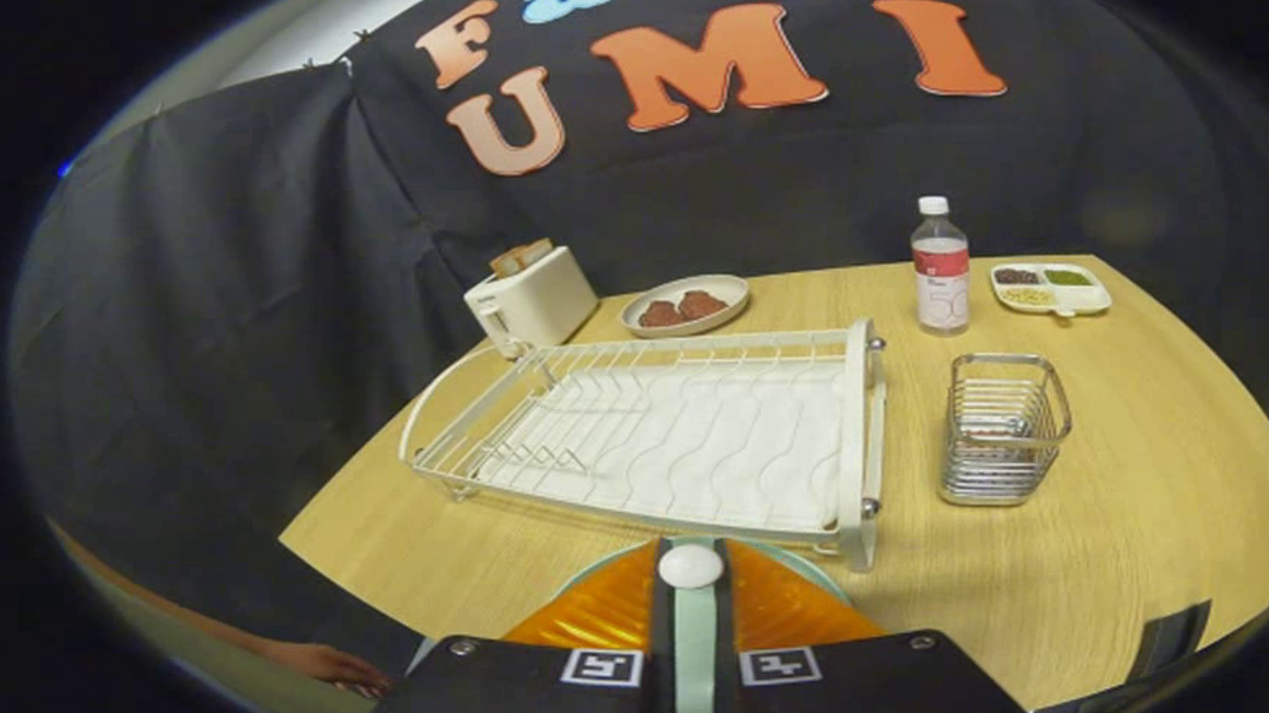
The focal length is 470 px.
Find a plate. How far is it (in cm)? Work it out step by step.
Pixel: (727, 287)
Edge pixels: (621, 317), (748, 296)
Apparent size = sqrt((748 - 621)**2 + (317 - 296)**2) = 129 px
Real size ~ 20.1 cm
Depth = focal length * real size / apparent size = 470 * 20.1 / 129 = 73.2 cm
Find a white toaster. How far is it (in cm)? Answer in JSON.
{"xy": [533, 304], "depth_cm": 69.4}
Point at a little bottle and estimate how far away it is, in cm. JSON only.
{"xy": [938, 243], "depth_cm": 41.3}
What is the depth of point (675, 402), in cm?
50.6
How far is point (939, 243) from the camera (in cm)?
41.2
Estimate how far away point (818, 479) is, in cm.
35.0
